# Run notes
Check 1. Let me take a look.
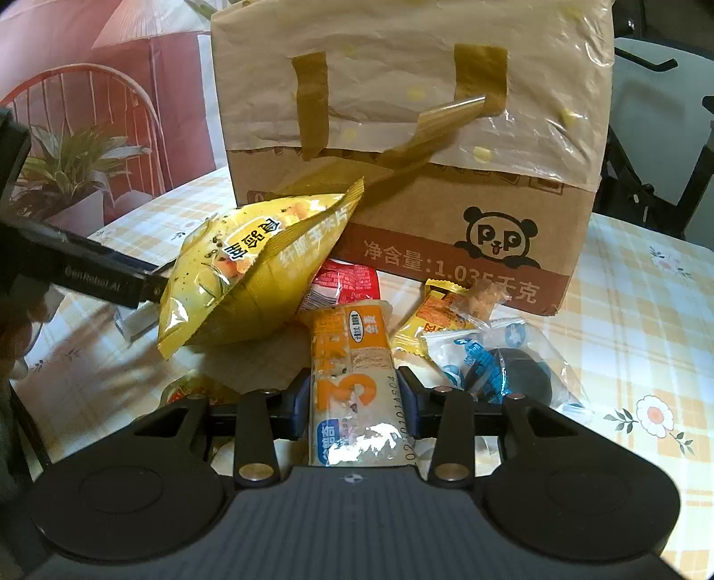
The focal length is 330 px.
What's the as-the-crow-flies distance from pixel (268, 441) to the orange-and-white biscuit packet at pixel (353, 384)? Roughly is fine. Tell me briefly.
Roughly 52 mm in a straight line.
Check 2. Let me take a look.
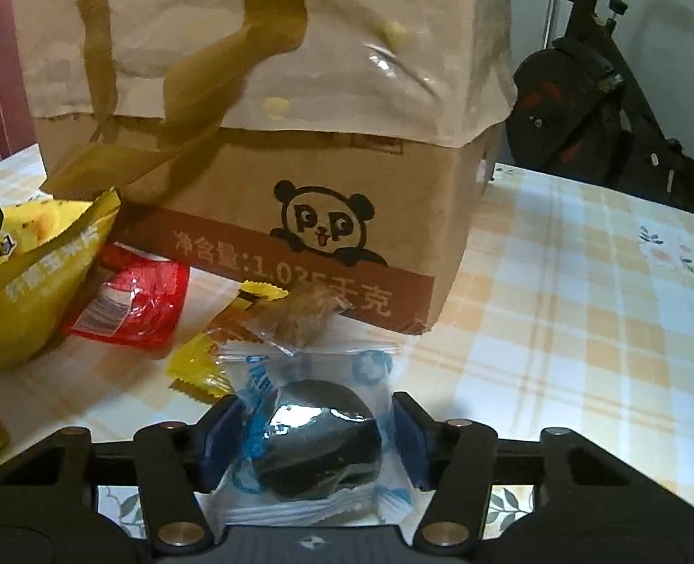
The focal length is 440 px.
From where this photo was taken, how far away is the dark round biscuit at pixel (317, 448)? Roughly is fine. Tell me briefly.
Approximately 111 mm.
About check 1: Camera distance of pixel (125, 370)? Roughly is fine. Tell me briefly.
About 181 mm from the camera.
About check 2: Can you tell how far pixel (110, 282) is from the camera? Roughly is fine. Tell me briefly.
That's 222 mm.
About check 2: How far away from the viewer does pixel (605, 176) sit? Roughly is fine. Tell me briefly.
I'd estimate 1090 mm.
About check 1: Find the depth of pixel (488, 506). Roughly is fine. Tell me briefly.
45 mm or so.
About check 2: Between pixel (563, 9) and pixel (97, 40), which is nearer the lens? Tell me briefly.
Pixel (97, 40) is nearer.
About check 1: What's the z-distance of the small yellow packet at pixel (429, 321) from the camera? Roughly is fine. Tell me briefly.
188 mm.
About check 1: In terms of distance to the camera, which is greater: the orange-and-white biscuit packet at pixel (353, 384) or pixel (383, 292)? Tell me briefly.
The farther one is pixel (383, 292).
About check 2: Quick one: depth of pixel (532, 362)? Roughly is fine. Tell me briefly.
That's 189 mm.
